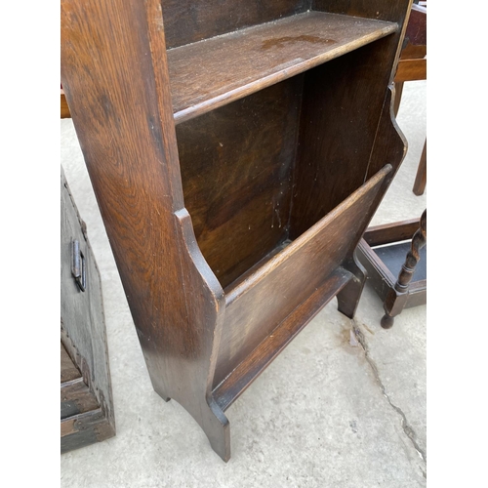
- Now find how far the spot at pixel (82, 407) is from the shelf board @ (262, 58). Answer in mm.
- roughly 927 mm
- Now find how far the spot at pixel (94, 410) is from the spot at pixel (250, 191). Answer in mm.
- roughly 704 mm
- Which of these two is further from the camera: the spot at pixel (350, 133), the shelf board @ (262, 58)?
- the spot at pixel (350, 133)
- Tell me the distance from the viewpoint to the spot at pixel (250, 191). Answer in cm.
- roughly 167.9 cm
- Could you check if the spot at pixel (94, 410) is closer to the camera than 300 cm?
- yes
